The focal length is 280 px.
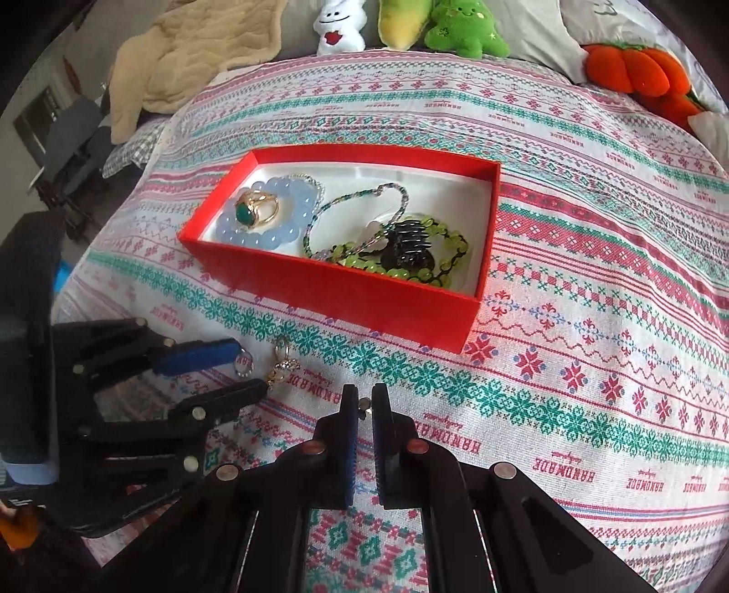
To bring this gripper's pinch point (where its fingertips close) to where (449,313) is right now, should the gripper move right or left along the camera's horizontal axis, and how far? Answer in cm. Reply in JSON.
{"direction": "right", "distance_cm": 3.2}

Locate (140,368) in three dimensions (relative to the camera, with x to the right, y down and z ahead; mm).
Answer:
(-135, 29, 126)

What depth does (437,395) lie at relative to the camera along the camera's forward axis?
134 mm

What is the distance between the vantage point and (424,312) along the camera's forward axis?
0.117 m

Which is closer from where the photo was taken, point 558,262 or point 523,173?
point 558,262

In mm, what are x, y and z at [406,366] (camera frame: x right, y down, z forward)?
(21, 24, 144)

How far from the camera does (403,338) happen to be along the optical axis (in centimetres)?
15.2

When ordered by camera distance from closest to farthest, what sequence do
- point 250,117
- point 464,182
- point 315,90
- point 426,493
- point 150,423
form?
point 426,493 < point 150,423 < point 464,182 < point 315,90 < point 250,117

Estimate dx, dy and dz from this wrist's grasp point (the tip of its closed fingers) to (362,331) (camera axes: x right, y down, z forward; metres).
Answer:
(-0.003, -0.030, 0.029)

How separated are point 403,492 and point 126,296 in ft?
0.953

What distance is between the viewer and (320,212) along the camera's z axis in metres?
0.158

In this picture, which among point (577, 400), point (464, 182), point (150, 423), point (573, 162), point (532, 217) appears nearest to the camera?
point (150, 423)

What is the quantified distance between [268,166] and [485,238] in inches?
6.60

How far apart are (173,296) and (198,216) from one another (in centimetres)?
7.2

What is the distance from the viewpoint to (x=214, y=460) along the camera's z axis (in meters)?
0.137

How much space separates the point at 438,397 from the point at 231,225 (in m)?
0.164

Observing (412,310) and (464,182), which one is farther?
(464,182)

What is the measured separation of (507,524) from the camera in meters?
0.049

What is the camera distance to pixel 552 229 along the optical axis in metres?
0.161

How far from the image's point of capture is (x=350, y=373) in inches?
5.85

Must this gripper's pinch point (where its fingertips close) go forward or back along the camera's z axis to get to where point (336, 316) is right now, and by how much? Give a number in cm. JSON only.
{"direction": "forward", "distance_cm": 3.2}

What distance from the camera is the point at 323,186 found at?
0.544 feet

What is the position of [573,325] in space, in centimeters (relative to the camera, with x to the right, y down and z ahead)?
(12.2, 0.3, 13.3)

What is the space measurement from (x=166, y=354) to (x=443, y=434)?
0.157 metres

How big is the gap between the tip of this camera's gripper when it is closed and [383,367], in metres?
0.022

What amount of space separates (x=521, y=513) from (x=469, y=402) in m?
0.080

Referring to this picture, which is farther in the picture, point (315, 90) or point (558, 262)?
point (315, 90)
